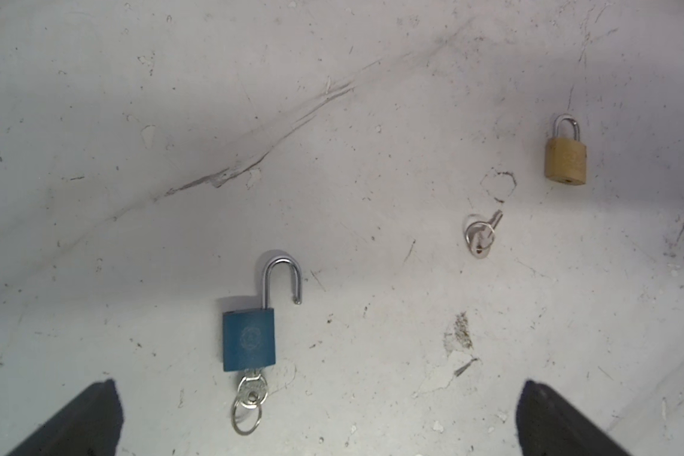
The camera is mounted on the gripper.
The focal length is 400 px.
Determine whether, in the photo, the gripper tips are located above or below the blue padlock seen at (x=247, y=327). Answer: below
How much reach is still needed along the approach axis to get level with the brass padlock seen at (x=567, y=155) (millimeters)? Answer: 169 mm
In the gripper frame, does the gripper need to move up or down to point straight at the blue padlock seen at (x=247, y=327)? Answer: down
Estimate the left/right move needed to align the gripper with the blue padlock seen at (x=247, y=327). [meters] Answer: left by 0.034 m
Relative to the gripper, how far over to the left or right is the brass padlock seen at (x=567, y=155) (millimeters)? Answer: right by 156 mm
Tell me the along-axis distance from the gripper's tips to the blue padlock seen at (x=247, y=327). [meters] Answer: 0.080 m
